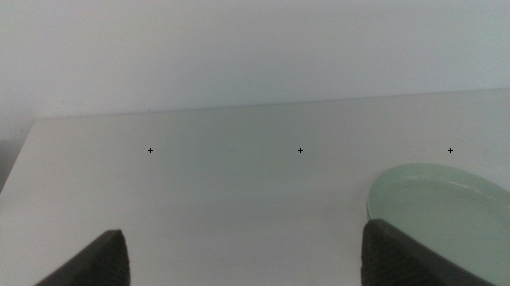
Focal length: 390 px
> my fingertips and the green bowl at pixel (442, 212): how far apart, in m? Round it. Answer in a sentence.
The Euclidean distance from the gripper fingertips to the green bowl at pixel (442, 212) is 0.42 m.
